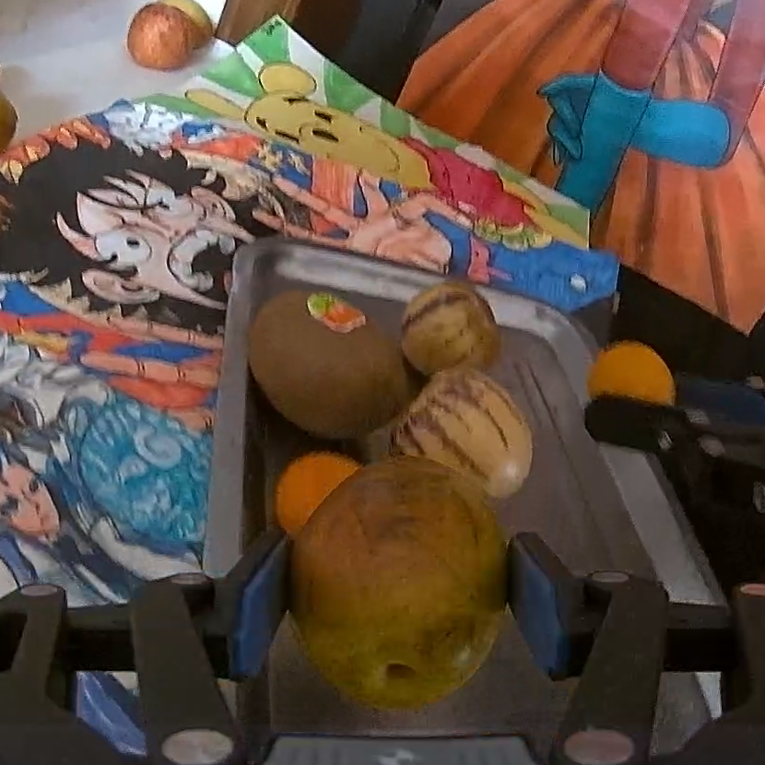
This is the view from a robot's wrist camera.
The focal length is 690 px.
1. Pushing the brown kiwi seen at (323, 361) over toward the small round striped fruit seen at (451, 328): right or left, camera view?
right
2. If the small round striped fruit seen at (451, 328) stays put and the brown kiwi is nudged sideways toward it, is the brown kiwi nudged right or left?
right
